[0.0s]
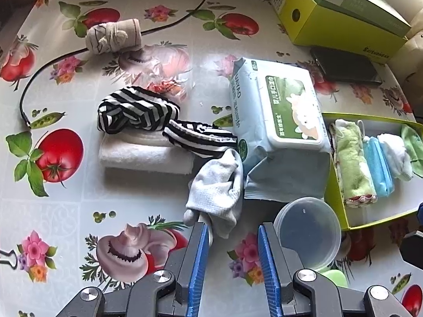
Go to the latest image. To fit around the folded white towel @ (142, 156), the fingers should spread 4 cm.
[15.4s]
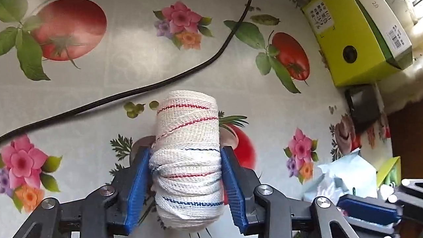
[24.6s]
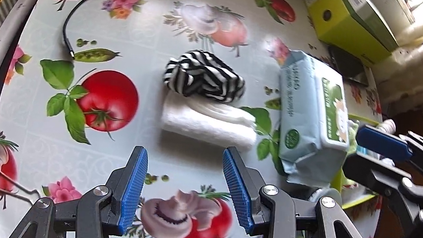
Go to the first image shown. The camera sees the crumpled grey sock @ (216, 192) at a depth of 21 cm.
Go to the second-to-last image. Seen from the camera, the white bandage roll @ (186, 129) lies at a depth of 11 cm.
